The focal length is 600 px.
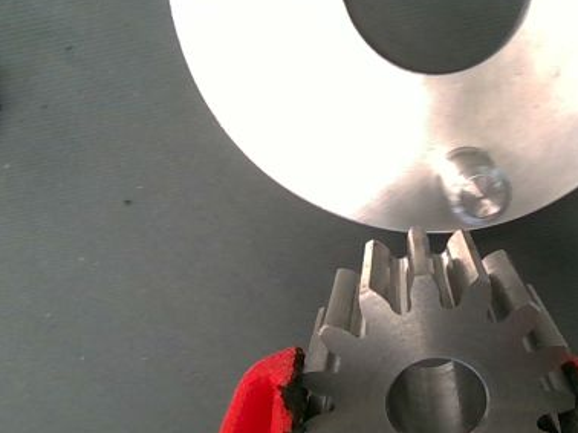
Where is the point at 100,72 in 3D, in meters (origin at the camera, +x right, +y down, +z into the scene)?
(-0.051, -0.039, 0.172)

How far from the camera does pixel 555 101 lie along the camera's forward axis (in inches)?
5.74

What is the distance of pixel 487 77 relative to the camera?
0.485ft

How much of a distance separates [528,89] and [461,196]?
33 millimetres

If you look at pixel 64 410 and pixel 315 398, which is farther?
pixel 64 410

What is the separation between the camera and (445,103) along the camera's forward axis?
0.15 m

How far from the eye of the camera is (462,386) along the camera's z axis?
0.311 feet

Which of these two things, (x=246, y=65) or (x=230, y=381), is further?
(x=230, y=381)

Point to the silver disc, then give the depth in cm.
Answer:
[337, 118], 15.7 cm

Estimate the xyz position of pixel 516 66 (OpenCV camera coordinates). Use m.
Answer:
(0.058, -0.038, 0.146)

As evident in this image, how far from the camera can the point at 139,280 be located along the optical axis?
185 mm

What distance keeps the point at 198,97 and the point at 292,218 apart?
42 mm

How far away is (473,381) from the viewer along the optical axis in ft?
0.30

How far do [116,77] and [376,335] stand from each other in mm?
118

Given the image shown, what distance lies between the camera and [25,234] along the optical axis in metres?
0.19

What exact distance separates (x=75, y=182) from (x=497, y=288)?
0.431 ft

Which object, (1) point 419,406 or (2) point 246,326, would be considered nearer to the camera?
(1) point 419,406

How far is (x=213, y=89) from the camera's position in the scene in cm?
16.0
